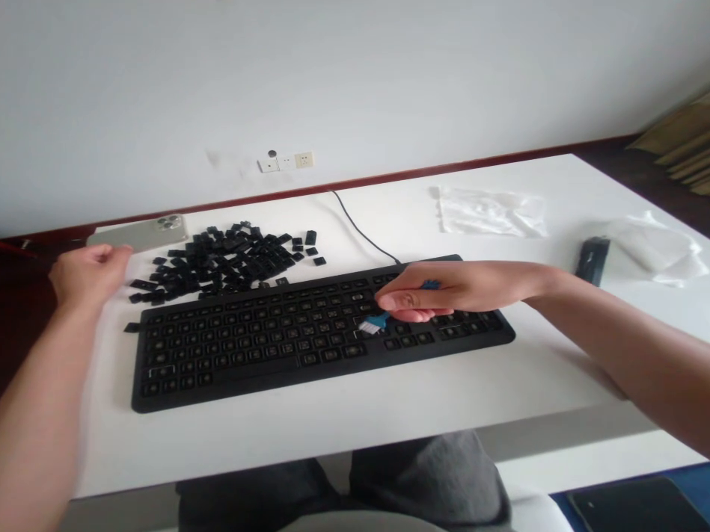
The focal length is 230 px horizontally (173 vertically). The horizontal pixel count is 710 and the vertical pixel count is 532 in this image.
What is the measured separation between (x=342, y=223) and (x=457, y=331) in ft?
0.815

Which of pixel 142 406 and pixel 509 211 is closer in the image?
pixel 142 406

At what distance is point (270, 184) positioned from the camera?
110.1 centimetres

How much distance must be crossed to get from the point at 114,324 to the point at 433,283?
399 mm

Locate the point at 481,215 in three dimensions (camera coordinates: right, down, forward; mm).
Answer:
(194, -104, 402)

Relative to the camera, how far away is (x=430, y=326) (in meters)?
0.286

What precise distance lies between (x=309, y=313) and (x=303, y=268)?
0.086 metres

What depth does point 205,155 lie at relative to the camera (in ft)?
3.039

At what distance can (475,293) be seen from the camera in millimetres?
208

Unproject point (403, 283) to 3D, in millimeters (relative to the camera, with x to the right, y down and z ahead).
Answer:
(43, 21, 225)

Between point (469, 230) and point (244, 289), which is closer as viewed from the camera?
point (244, 289)

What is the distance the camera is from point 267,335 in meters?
0.261

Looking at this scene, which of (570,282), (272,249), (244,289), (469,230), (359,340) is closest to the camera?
(570,282)

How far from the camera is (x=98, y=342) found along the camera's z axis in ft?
0.810

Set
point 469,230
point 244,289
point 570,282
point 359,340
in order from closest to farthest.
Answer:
point 570,282, point 359,340, point 244,289, point 469,230

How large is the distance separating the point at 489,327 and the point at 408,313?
12.8cm

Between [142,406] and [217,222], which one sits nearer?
[142,406]

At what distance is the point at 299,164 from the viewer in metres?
1.086

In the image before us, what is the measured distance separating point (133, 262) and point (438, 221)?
1.592 feet

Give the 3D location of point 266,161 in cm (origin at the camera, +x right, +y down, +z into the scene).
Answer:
(-41.8, -65.2, 103.5)

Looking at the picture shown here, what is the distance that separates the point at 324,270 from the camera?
0.321 meters

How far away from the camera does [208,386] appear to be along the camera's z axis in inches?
8.98

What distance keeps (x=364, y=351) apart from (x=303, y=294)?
0.370 ft
